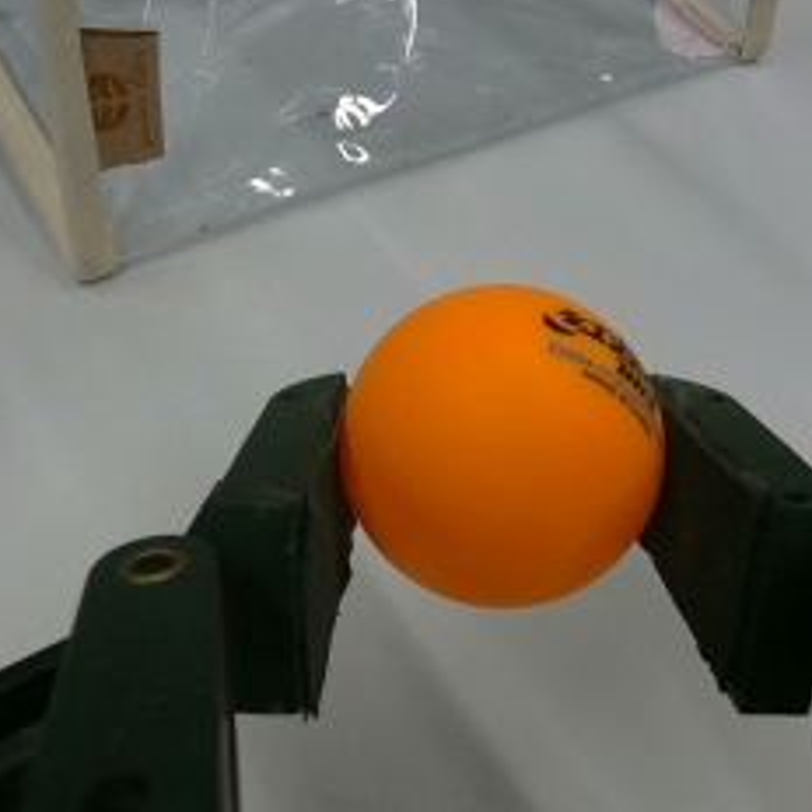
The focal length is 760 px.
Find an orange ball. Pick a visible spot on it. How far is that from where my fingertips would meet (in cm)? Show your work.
Where the fingertips would meet: at (492, 435), depth ≈ 11.2 cm
Orange ball: at (502, 449), depth ≈ 6.6 cm
Ahead = object depth − fingertip depth = 6.6 − 11.2 = -4.6 cm
Right of the fingertips ≈ -0.3 cm
Down from the fingertips ≈ -0.1 cm
Total distance = √(ahead² + right² + down²) = √((-4.6)² + (-0.3)² + (-0.1)²) = 4.6 cm
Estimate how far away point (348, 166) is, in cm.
22.7
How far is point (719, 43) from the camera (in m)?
0.282
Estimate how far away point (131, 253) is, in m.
0.199
